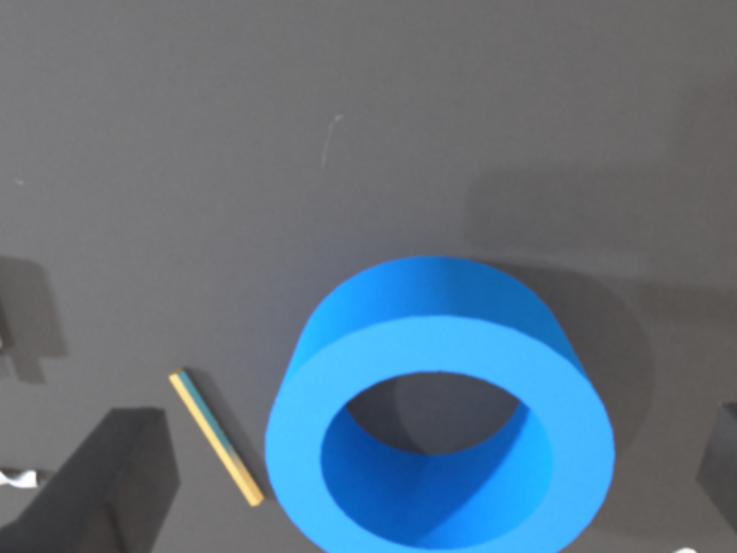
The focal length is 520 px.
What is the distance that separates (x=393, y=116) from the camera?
0.567ft

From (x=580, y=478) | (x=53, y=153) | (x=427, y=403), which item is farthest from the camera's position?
(x=427, y=403)

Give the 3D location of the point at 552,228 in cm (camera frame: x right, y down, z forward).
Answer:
(6.5, -1.7, 18.4)

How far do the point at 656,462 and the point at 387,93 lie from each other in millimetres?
188

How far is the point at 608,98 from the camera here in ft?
0.544

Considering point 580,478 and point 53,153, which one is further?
point 53,153

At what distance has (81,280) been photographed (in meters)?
0.207

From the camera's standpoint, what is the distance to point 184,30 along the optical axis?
16.8 cm

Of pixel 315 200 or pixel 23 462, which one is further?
pixel 23 462

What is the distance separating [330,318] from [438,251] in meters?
0.048

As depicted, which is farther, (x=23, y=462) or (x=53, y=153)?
(x=23, y=462)

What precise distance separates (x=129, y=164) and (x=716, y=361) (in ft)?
0.763

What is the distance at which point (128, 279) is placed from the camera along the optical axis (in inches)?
8.08

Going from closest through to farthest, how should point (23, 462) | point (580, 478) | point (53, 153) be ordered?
point (580, 478)
point (53, 153)
point (23, 462)

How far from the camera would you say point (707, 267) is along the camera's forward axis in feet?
0.607

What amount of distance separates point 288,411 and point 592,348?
0.119 metres

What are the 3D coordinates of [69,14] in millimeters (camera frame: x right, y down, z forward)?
(-97, -85, 168)

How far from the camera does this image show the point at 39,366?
226 mm

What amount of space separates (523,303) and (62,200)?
0.172 m

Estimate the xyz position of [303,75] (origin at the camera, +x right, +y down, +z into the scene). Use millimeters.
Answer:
(-21, -66, 170)

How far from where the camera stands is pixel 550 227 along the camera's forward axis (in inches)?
7.23

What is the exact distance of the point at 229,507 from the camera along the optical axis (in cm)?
25.1

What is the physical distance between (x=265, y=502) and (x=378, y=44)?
8.15 inches
